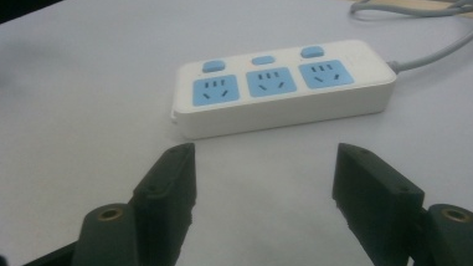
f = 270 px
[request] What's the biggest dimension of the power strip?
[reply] 16 centimetres
